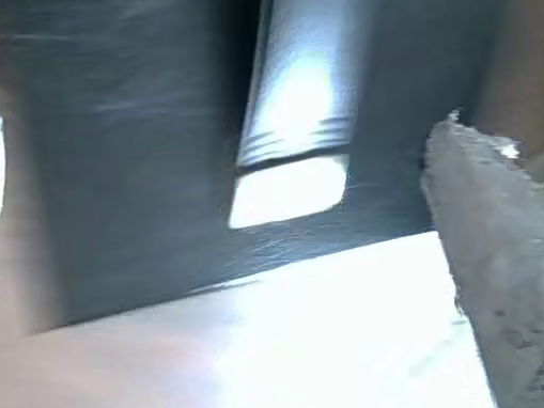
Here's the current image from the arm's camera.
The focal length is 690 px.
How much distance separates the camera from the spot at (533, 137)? 51.7 centimetres
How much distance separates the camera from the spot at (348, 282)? 53.1 centimetres
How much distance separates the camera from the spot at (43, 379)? 45.2 centimetres
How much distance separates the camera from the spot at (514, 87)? 48.0 centimetres
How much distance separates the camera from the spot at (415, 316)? 59.2 centimetres
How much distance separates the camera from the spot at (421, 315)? 59.7 centimetres
